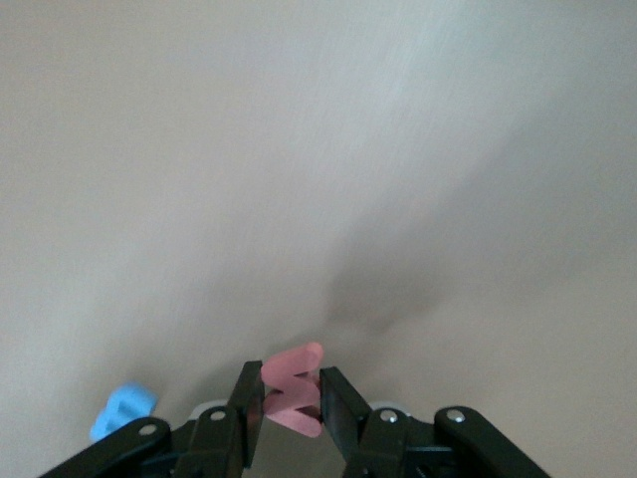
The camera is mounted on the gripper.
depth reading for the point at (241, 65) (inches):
8.0
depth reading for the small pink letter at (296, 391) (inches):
6.0
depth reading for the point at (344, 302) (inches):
8.3
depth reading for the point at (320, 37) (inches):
7.9
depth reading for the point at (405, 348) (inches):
8.4
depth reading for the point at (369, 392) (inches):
8.5
